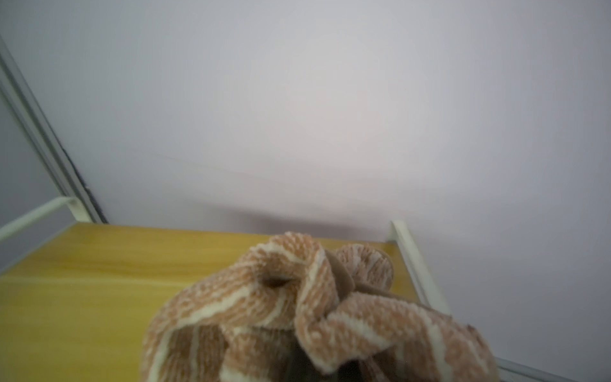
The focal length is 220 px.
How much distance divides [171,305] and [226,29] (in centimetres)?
30.6

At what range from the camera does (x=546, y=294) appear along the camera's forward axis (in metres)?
0.320

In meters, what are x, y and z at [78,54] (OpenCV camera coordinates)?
(-0.349, -0.196, 0.337)

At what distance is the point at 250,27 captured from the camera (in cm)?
26.5

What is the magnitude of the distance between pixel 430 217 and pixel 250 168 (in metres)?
0.282

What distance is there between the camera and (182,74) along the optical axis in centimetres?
31.1

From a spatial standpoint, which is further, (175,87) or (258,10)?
(175,87)

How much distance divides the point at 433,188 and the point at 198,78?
358 mm

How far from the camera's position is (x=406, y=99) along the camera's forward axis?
10.08 inches

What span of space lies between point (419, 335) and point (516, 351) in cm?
53.4

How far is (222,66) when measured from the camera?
0.292 m

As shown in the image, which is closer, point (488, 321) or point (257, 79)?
point (257, 79)

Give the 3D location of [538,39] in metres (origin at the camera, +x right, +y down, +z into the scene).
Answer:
(0.228, -0.138, 0.205)

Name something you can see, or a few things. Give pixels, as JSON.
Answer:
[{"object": "cloth", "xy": [281, 308]}]

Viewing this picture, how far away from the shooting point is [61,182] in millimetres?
468

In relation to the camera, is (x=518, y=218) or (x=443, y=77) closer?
(x=443, y=77)

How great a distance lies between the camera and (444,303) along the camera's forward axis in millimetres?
215

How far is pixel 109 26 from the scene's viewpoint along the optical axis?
1.011ft
